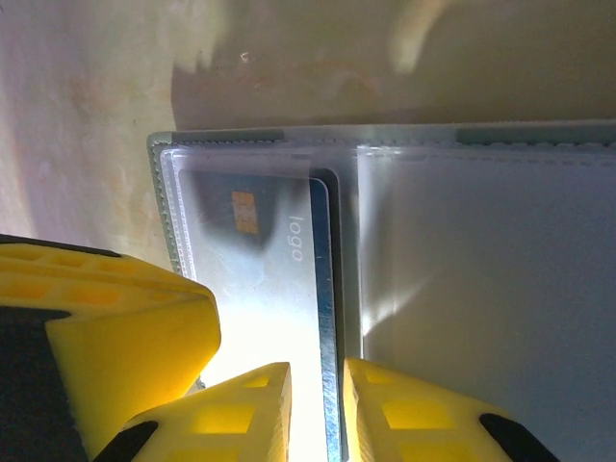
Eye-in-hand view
point 517,345 observed depth (cm)	7.0
point 128,262 z distance from camera (cm)	10.9
greater camera distance (point 140,178, point 584,276)	point 140,178
depth to point 376,123 (cm)	7.7
